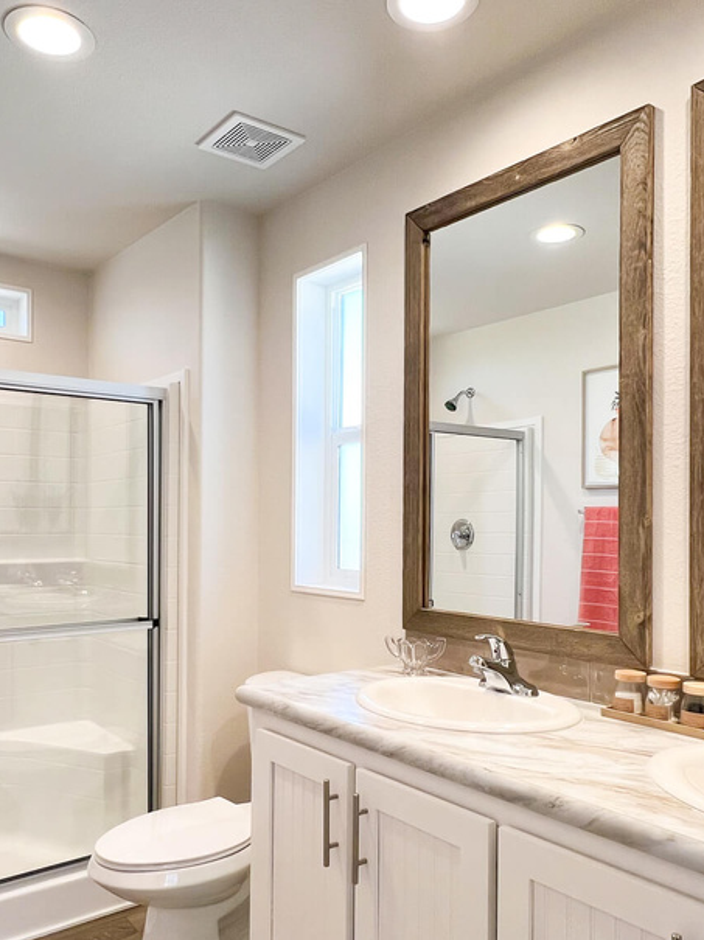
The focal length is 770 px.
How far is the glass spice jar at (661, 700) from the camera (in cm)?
154.8
